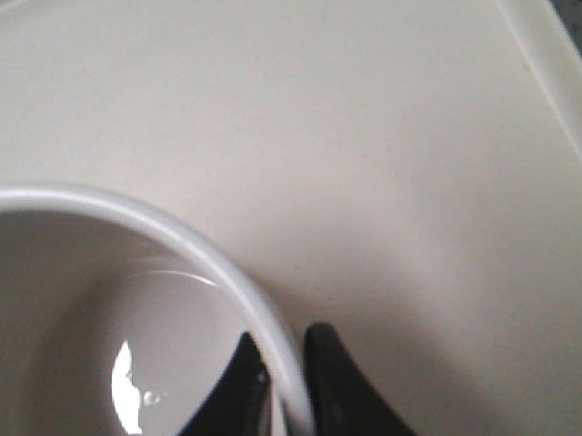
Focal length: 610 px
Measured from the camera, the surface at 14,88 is 8.5 inches away.
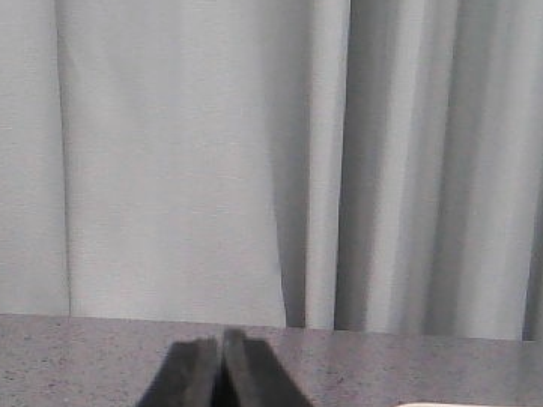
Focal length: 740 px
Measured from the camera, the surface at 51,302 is 24.7 inches away.
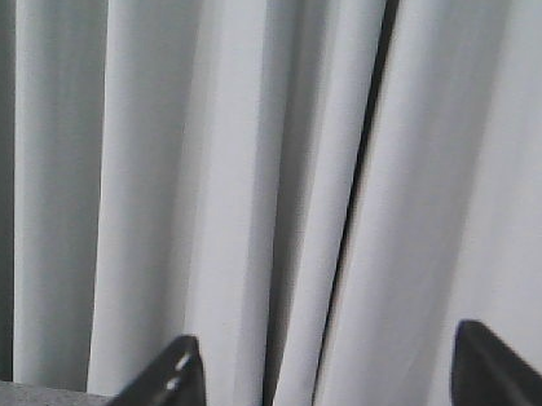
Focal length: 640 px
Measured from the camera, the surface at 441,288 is 26.1 inches away.
